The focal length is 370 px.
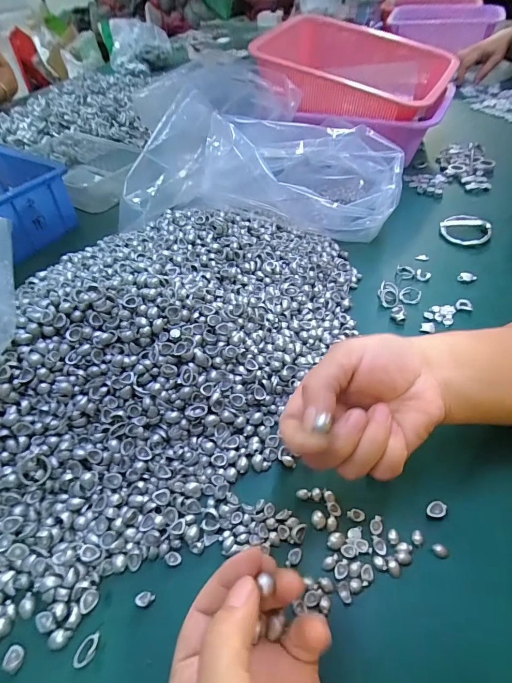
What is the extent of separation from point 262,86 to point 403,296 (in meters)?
0.396

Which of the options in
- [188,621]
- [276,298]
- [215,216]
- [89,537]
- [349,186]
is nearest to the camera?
[188,621]

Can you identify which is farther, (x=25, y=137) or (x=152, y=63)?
(x=152, y=63)

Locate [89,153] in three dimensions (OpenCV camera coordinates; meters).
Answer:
(-0.319, -0.361, 0.712)

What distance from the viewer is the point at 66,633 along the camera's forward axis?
22.1 centimetres

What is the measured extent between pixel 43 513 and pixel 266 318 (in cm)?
23.6

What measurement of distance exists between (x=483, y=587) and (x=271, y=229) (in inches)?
14.89

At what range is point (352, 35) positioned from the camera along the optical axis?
2.080ft

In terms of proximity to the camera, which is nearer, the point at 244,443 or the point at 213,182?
the point at 244,443

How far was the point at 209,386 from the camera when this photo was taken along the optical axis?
0.996ft

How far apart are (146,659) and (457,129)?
2.694ft

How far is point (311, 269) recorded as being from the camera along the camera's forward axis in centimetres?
41.3

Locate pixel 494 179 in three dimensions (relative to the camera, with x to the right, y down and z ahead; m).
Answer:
(0.351, -0.239, 0.546)

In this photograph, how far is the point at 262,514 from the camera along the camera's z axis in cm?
26.1

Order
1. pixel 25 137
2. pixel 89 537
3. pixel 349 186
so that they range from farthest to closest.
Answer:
pixel 25 137
pixel 349 186
pixel 89 537

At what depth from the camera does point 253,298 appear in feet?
1.178

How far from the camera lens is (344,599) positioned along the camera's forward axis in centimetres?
22.6

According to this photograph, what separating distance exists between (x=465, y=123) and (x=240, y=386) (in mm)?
686

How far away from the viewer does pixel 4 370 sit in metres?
0.280

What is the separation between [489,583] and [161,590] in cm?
20.5

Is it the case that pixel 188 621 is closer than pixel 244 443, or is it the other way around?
pixel 188 621

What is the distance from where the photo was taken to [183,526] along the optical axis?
0.844 ft

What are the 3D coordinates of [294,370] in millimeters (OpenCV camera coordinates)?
(35, 26, 334)
